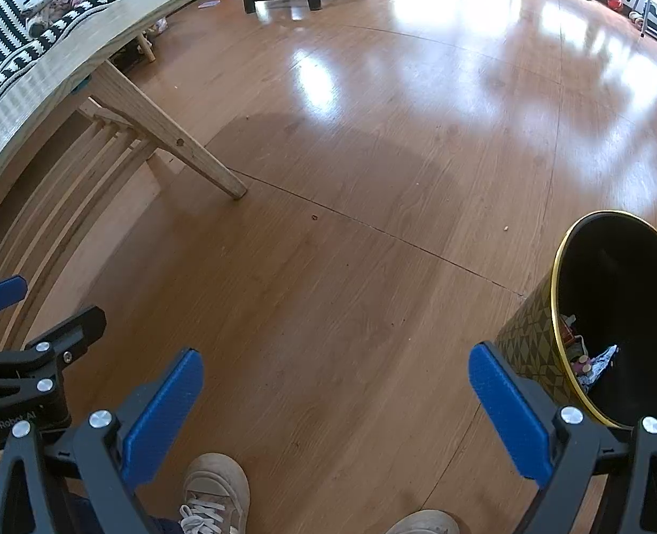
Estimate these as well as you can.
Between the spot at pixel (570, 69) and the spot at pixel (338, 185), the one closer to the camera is the spot at pixel (338, 185).
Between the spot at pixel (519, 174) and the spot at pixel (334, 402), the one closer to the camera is the spot at pixel (334, 402).
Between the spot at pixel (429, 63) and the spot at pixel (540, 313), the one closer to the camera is the spot at pixel (540, 313).
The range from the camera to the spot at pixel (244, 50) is 101 cm.
